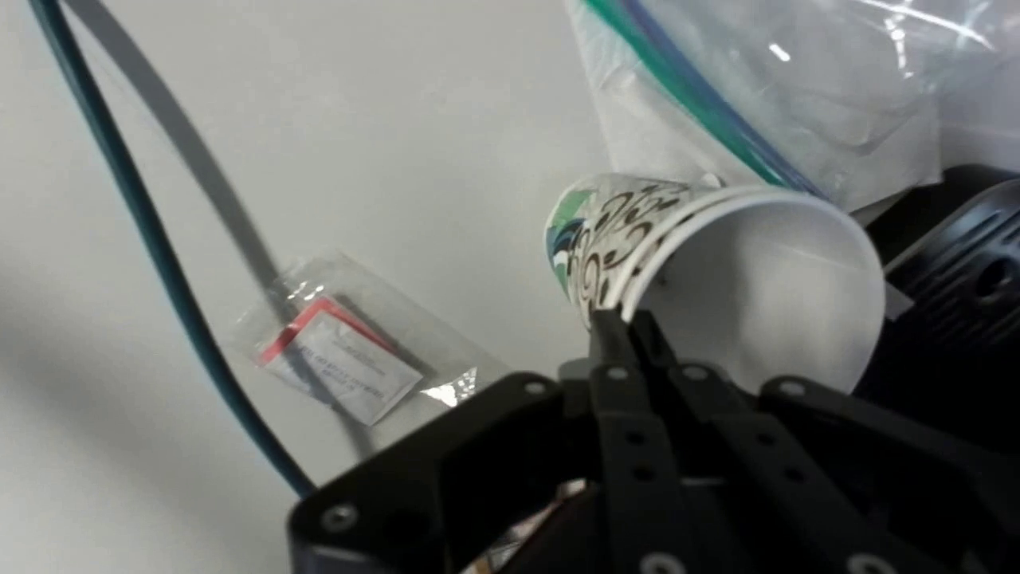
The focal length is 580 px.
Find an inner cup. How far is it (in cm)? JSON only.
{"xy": [759, 289], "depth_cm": 20.8}
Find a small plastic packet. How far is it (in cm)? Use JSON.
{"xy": [335, 332], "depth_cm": 28.3}
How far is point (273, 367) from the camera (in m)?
0.28
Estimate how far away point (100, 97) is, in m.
0.21
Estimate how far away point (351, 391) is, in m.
0.30
